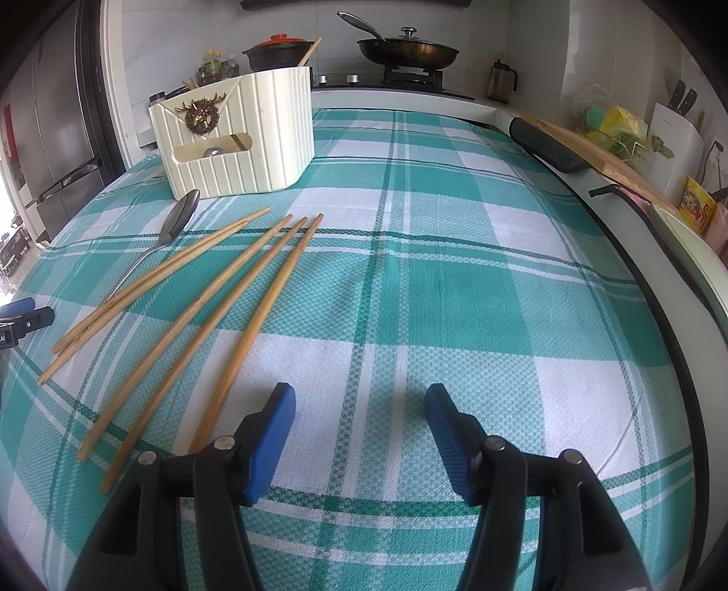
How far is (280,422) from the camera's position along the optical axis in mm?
95

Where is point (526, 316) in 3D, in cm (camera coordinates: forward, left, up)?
(15.2, -10.4, -0.1)

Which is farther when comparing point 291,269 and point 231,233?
point 231,233

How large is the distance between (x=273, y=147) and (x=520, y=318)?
24.7 cm

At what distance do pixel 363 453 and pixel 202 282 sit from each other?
0.496 ft

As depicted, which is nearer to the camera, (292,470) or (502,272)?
(292,470)

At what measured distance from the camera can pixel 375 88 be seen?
1.781ft

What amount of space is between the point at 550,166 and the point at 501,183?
15.8 centimetres

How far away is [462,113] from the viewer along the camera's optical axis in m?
0.51

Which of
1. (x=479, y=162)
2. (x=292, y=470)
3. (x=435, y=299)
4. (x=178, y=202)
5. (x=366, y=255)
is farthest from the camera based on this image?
(x=479, y=162)

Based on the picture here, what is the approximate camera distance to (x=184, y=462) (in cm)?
6.6

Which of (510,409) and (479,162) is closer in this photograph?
(510,409)

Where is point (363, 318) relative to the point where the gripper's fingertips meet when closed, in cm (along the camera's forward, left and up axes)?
(2.4, -0.1, 3.4)

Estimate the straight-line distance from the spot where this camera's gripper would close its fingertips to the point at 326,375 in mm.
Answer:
18

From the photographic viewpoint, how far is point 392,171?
0.28 metres

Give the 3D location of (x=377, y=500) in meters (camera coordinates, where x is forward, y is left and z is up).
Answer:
(0.094, -0.008, -0.075)

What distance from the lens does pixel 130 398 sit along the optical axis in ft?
0.38

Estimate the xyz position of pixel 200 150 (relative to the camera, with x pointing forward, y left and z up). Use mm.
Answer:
(212, 158, 165)

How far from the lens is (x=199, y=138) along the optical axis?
19.9 cm

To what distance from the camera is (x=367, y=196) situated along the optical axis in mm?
243

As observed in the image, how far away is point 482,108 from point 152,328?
2.443 feet

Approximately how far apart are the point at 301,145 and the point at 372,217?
13.1 centimetres

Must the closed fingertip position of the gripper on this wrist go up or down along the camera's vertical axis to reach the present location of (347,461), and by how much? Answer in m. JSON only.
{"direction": "down", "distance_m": 0.025}

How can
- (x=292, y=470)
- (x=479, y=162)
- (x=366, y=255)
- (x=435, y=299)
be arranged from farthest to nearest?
(x=479, y=162) → (x=366, y=255) → (x=435, y=299) → (x=292, y=470)

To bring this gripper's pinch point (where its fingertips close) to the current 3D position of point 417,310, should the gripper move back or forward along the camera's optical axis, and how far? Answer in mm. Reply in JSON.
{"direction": "forward", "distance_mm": 27}

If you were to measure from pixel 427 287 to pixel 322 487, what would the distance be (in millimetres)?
126

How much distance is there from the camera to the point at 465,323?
5.89 inches
